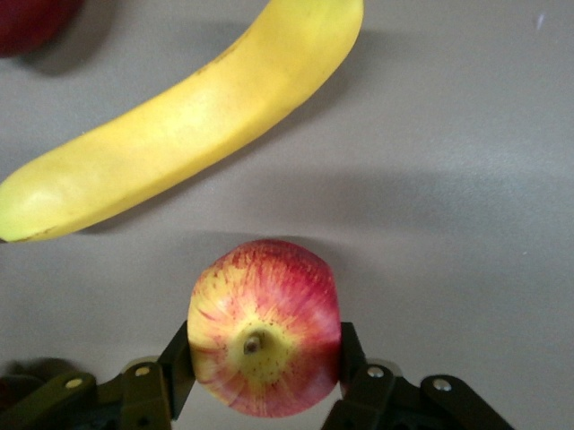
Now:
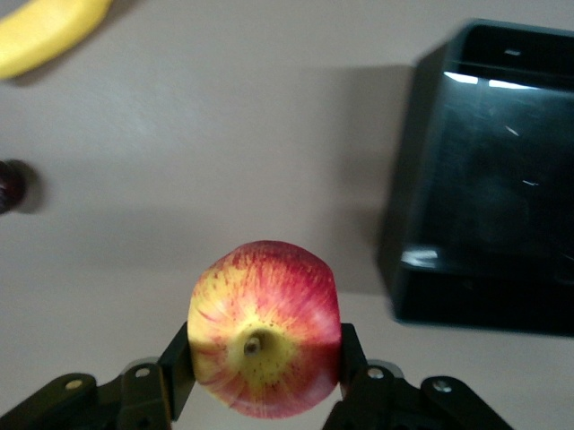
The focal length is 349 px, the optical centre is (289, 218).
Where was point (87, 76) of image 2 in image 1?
[224, 223]
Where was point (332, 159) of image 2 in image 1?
out of view
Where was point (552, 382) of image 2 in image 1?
out of view
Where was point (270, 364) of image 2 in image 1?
moved
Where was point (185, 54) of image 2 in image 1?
[416, 197]
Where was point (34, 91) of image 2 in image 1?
[119, 243]
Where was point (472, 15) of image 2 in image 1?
out of view
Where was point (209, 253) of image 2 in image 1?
out of view
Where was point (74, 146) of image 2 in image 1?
hidden
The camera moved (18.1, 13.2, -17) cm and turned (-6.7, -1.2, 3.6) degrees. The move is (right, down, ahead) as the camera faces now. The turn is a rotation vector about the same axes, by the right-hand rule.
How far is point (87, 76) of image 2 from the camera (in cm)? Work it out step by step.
Match in image 1: (224, 223)
Lens distortion: small
Corrected for the turn = (224, 223) rotated by (6.7, 1.2, -3.6) degrees = (230, 186)
Shift in x = 230 - 87 = 143 px
Pixels from centre = 230 - 289 = -59 px
Depth = (focal length · move right - pixels from centre · move ahead) / shift = (349 · 18.1 - (-59) · (-17)) / 143 = (6316.9 - 1003) / 143 = 5313.9 / 143 = 37.2 cm
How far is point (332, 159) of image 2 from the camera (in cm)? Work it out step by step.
Match in image 1: out of view, so can't triangulate
Estimated depth ≈ 38.3 cm
